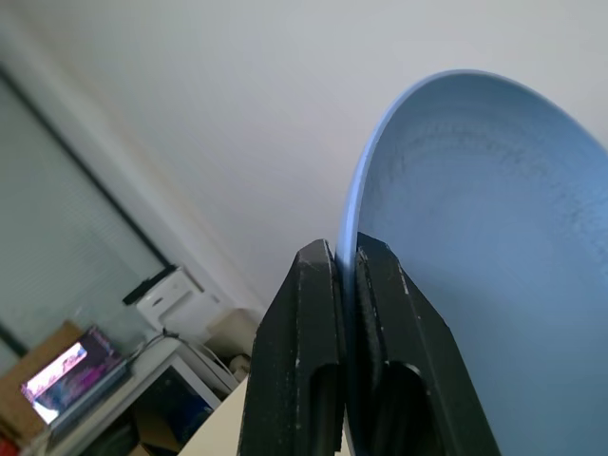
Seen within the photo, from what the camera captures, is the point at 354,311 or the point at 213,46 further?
the point at 213,46

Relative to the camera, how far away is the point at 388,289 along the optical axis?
0.233 feet

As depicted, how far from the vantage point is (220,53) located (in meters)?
0.839

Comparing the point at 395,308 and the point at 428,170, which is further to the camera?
the point at 428,170

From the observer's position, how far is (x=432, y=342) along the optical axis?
64 millimetres

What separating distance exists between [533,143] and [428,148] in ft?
0.218

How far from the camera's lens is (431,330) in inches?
2.55

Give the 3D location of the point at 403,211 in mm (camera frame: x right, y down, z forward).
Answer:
(36, -6, 129)

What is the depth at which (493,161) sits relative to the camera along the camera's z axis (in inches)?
6.40

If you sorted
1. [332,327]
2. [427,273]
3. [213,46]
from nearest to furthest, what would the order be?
[332,327]
[427,273]
[213,46]

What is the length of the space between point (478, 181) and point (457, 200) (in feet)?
0.059

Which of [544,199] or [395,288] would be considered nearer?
[395,288]

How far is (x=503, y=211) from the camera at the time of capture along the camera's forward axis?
161 mm

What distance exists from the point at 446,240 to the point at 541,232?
6.3cm

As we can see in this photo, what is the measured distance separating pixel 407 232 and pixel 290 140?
0.764 meters

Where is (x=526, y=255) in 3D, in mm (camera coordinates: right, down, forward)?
(99, 12, 162)

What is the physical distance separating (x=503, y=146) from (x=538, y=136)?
19 millimetres

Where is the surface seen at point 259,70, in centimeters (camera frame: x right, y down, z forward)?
(-8.5, -34.1, 81.2)

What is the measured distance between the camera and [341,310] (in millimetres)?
68

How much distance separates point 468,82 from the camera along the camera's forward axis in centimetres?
14.4

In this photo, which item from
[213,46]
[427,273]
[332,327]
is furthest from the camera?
[213,46]

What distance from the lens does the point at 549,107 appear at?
6.48 inches

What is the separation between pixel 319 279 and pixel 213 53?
0.899 metres
